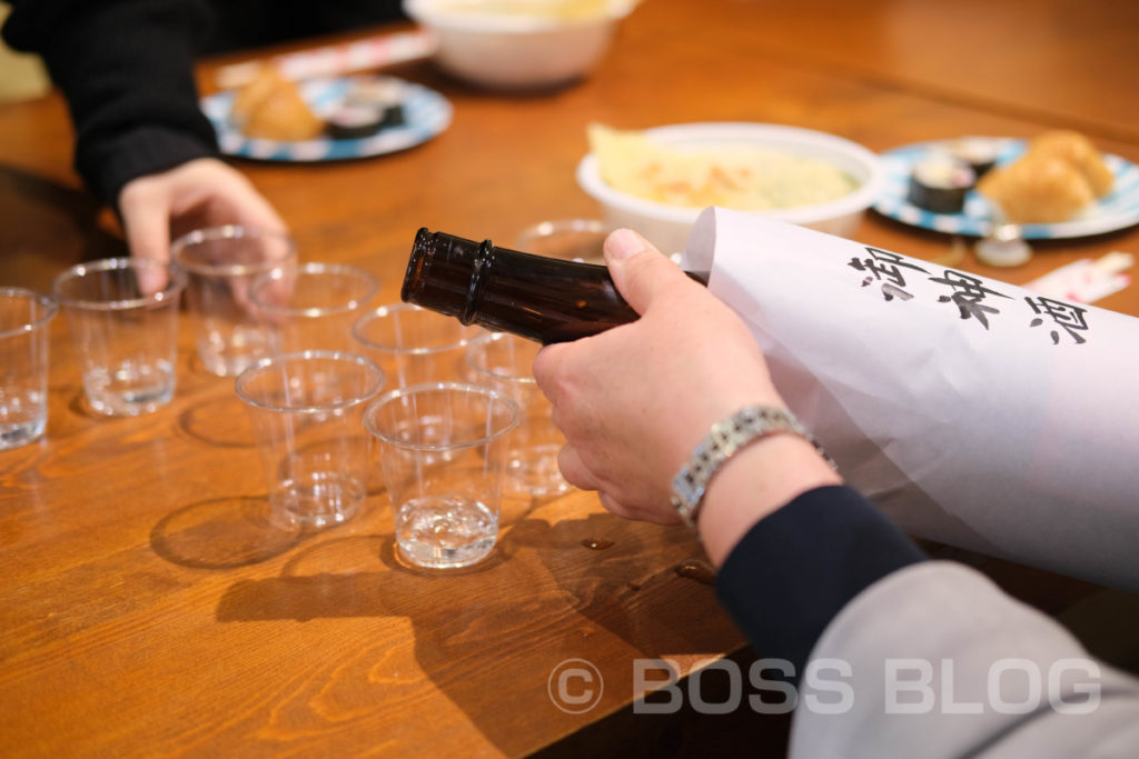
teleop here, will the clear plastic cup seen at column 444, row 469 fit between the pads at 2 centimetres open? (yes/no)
no
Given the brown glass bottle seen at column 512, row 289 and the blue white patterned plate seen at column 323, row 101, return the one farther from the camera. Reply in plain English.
Of the brown glass bottle seen at column 512, row 289 and the blue white patterned plate seen at column 323, row 101, the camera is farther from the blue white patterned plate.
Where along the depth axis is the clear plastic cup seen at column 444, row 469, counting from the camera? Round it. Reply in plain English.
The clear plastic cup seen at column 444, row 469 has a depth from the camera of 71 centimetres.
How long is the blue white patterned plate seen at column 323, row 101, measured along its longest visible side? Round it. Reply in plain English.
The estimated length of the blue white patterned plate seen at column 323, row 101 is 16 centimetres.
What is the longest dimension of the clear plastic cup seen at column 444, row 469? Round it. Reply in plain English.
The longest visible dimension of the clear plastic cup seen at column 444, row 469 is 8 centimetres.
